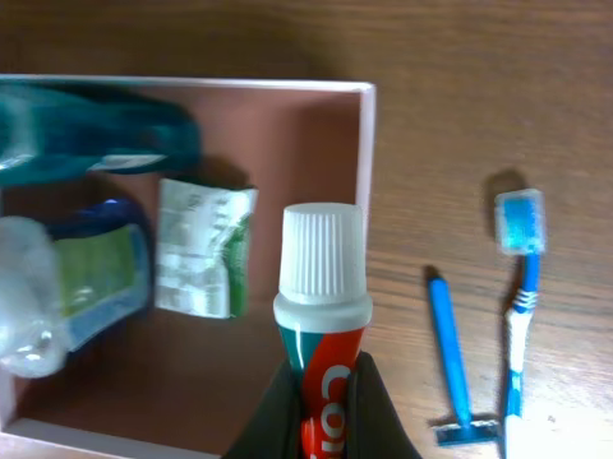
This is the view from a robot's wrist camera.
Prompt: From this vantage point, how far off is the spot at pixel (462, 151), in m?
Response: 0.249

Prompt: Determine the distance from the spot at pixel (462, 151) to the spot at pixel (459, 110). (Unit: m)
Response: 0.024

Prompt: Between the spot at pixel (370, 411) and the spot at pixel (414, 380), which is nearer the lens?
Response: spot at pixel (370, 411)

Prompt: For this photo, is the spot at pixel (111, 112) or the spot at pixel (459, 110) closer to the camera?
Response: spot at pixel (111, 112)

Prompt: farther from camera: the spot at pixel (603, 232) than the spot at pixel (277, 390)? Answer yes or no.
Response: Yes.

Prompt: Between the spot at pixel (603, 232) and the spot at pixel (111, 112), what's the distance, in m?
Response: 0.275

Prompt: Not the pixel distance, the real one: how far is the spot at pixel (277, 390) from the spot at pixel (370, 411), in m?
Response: 0.017

